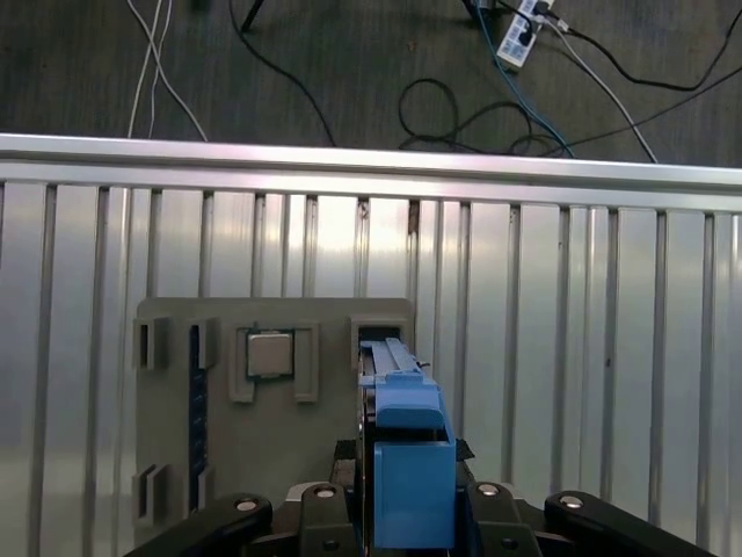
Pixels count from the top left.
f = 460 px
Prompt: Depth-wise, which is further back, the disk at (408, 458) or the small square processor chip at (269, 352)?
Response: small square processor chip

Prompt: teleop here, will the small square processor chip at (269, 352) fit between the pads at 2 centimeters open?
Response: nope

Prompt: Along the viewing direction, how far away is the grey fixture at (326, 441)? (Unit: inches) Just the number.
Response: 13

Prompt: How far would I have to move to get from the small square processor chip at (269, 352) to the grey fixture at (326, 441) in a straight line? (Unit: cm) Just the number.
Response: 8

